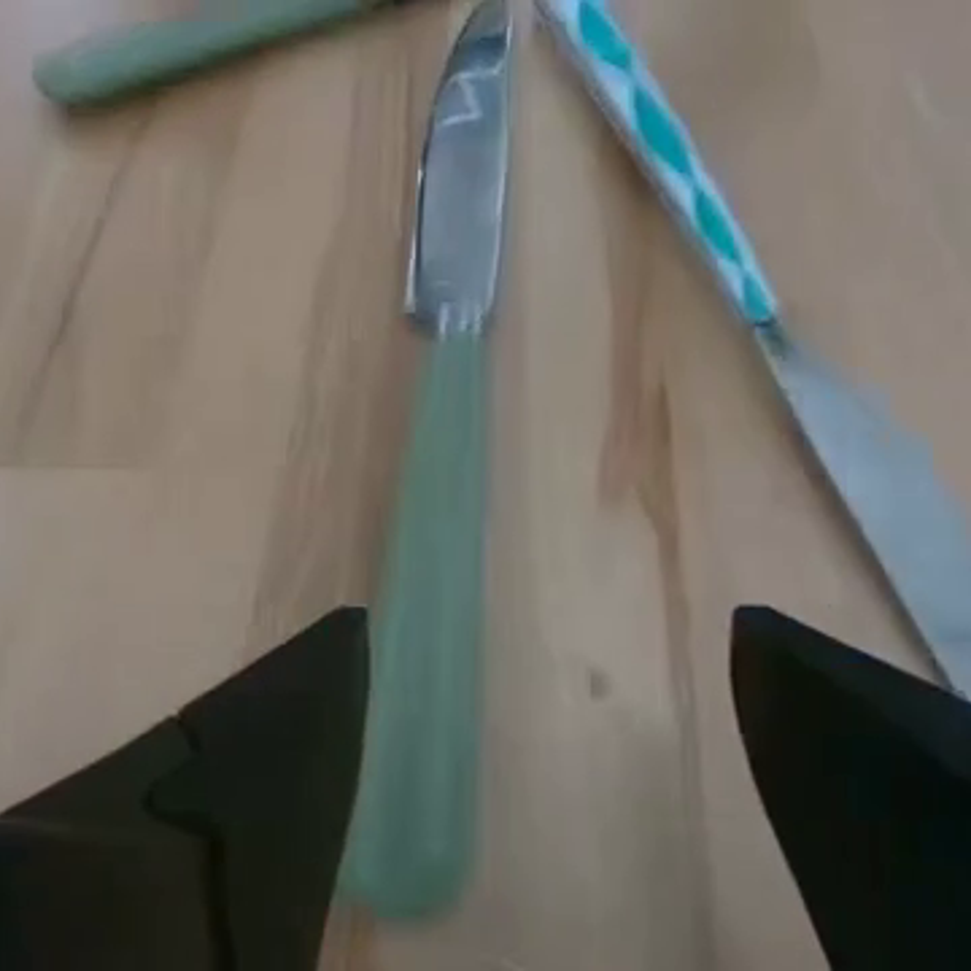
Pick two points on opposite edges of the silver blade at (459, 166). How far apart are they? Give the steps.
Real size ≈ 1.9 cm
Endpoints: (423, 163), (506, 172)
Size in pixels = √((506 − 423)² + (172 − 163)²) = 83 px
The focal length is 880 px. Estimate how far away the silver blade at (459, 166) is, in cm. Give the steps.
Depth = focal length × real size / size in pixels = 880 × 1.9 / 83 = 20.1 cm
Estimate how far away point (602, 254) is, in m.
0.184
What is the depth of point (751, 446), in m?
0.159
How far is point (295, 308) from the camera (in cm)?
17.7
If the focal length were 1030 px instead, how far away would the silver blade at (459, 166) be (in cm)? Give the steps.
Depth = focal length × real size / size in pixels = 1030 × 1.9 / 83 = 23.6 cm
